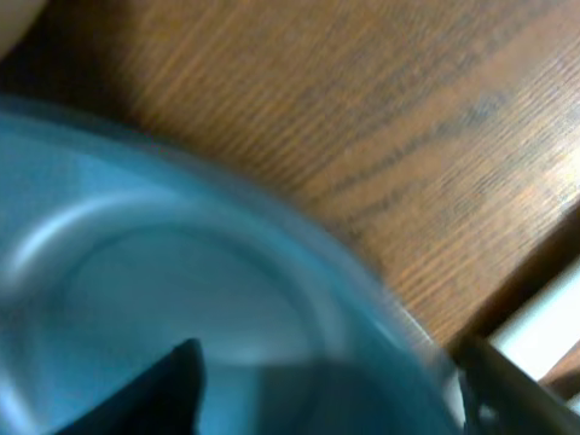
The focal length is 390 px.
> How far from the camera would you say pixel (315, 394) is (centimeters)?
13
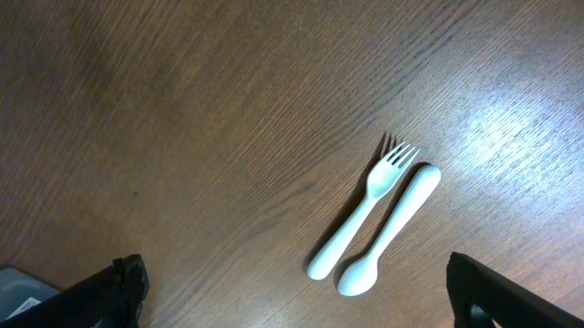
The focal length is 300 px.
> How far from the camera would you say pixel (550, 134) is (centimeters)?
25
